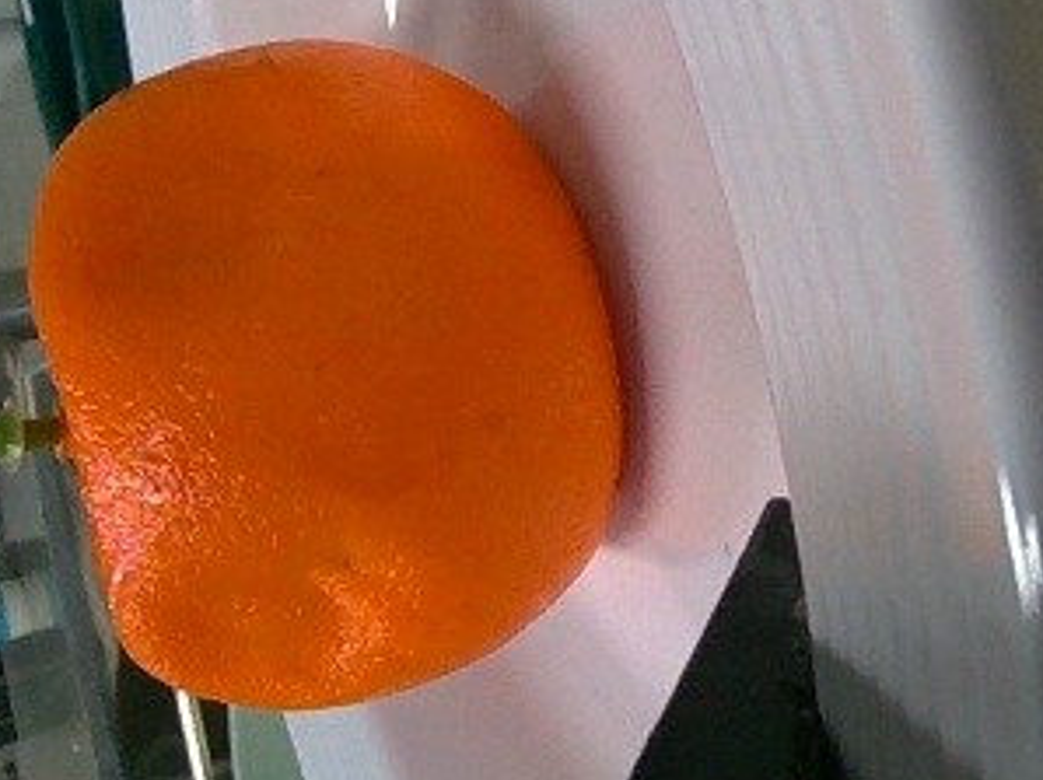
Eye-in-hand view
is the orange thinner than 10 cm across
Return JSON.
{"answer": true}
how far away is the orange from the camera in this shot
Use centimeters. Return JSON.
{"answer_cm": 13.3}
